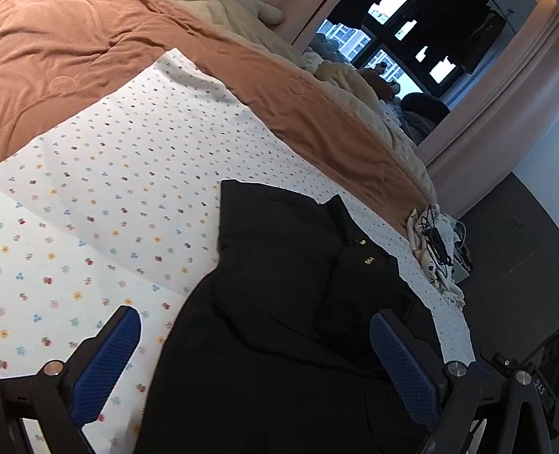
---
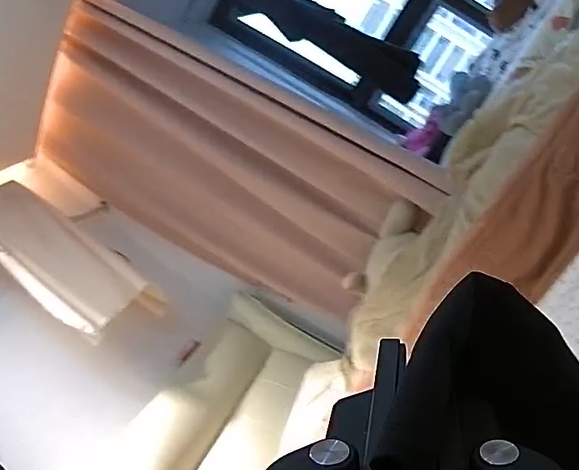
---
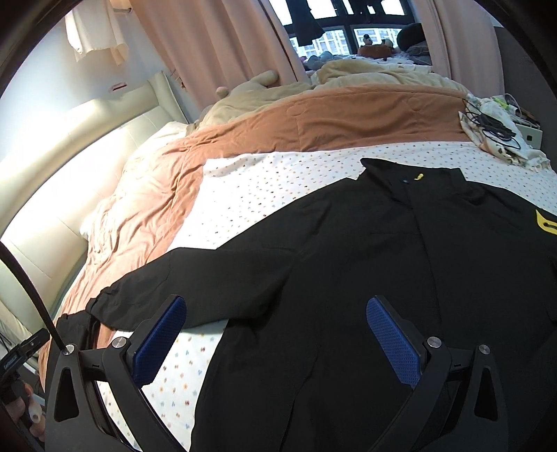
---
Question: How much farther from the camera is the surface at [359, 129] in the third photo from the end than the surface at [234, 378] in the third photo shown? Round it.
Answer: 46 cm

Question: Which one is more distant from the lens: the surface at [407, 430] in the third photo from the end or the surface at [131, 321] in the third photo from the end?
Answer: The surface at [407, 430] in the third photo from the end

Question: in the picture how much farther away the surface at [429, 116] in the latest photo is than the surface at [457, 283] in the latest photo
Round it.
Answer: 25 cm

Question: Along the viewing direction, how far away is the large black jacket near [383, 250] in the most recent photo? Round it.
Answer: 36 cm

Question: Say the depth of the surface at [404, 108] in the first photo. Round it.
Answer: 186 cm

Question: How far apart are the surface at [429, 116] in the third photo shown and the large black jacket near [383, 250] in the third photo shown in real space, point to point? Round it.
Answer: 54 cm

